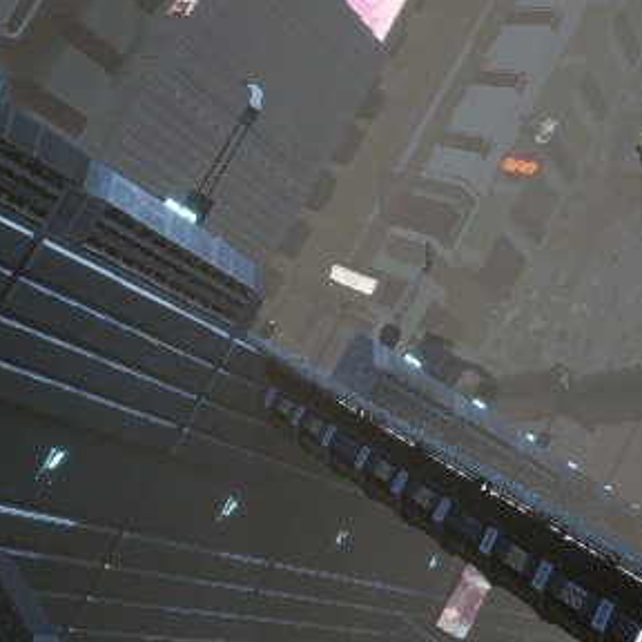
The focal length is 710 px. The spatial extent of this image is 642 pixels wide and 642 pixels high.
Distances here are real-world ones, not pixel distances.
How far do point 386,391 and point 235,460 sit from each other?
22.6 feet

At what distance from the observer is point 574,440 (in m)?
67.7

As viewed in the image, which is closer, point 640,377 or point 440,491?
point 440,491

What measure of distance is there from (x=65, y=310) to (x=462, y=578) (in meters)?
23.4

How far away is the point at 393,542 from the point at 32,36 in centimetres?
2394

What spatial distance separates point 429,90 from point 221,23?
115 ft

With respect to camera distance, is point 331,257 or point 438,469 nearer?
point 438,469

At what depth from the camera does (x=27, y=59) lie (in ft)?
91.2

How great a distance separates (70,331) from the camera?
56.1 feet

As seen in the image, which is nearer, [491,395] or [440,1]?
[491,395]

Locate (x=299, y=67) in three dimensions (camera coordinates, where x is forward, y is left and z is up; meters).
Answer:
(31.76, 0.84, 11.34)

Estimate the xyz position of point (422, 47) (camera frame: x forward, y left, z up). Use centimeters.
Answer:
(6317, -933, 2467)

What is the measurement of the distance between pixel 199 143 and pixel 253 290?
11.7 metres

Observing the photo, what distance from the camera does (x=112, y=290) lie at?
1742cm

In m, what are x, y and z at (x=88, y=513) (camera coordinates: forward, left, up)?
(19.19, 5.97, -4.99)

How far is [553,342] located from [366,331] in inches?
873

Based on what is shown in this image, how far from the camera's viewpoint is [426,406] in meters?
27.4

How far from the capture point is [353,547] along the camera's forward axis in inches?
1054

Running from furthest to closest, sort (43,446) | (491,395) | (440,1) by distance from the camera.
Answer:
(440,1) > (491,395) > (43,446)

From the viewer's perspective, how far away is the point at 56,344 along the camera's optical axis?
17.0 m

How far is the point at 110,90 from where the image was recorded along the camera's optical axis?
30.0 m

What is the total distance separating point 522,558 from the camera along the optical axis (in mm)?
14343

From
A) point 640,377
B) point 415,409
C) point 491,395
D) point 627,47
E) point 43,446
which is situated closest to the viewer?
point 43,446
